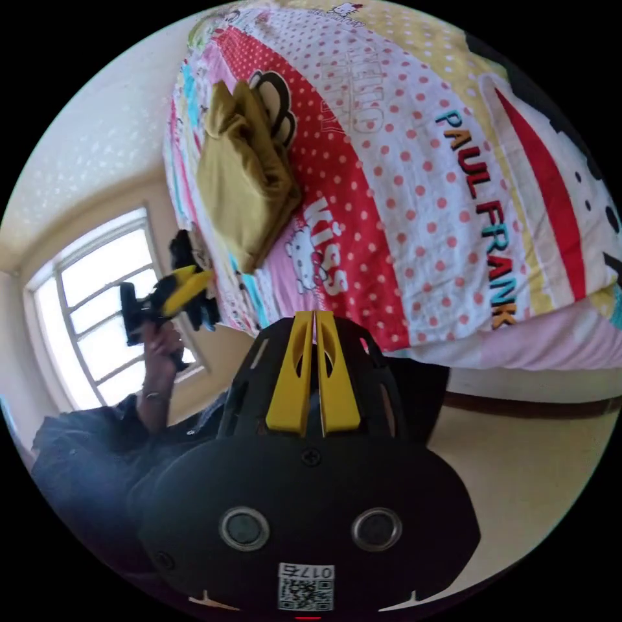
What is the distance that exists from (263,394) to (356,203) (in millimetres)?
173

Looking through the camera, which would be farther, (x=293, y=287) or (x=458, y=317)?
(x=293, y=287)

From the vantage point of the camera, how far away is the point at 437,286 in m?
0.130

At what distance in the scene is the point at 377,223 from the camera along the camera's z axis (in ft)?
0.472

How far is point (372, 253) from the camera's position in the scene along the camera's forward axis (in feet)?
0.522

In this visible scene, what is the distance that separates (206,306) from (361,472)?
100.8 centimetres

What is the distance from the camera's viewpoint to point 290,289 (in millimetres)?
282

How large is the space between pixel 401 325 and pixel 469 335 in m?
0.067

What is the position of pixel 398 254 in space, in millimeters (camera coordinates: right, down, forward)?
(77, -56, 143)

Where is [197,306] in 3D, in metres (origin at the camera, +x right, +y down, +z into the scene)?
(-0.590, -0.066, 0.836)

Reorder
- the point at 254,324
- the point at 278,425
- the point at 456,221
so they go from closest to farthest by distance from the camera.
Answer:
the point at 278,425
the point at 456,221
the point at 254,324

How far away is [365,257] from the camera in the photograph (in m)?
0.167

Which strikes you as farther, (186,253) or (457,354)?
(186,253)

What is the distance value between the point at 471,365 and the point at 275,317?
33.3 centimetres

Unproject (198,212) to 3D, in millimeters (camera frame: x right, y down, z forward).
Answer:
(-446, -420, 570)

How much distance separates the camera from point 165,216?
131.8 cm

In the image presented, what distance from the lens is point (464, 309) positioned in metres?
0.117

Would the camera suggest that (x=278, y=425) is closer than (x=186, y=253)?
Yes

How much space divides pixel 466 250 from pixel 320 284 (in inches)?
6.42

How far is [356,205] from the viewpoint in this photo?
0.150 meters

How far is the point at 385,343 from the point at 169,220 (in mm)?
2167

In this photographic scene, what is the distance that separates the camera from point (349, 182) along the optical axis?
143mm

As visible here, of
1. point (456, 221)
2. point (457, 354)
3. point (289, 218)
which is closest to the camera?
point (456, 221)
